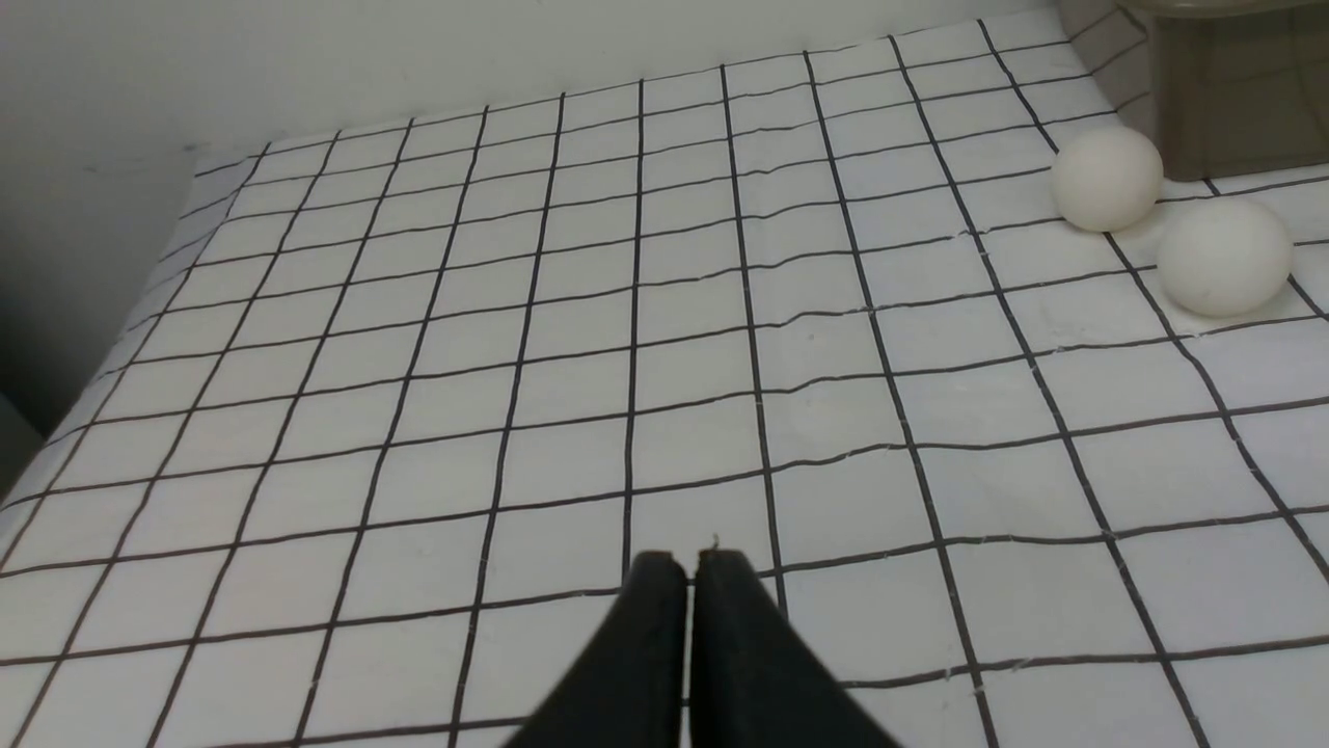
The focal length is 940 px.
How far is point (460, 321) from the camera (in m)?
0.413
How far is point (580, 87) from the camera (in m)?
0.564
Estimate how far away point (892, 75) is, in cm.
50.3
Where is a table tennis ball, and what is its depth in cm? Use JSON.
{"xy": [1109, 162], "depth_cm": 35.9}
